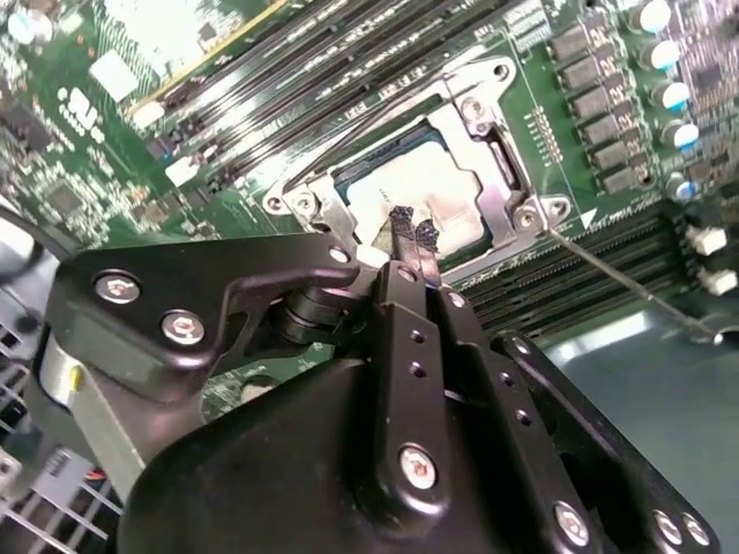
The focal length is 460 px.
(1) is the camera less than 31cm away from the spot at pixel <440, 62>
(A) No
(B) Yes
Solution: (B)
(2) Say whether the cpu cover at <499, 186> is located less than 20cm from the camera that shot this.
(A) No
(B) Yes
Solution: (B)
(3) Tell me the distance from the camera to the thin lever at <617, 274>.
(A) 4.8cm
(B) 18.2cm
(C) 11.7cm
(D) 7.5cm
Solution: (B)
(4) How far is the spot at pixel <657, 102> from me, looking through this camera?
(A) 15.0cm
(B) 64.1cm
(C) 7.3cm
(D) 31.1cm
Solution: (A)
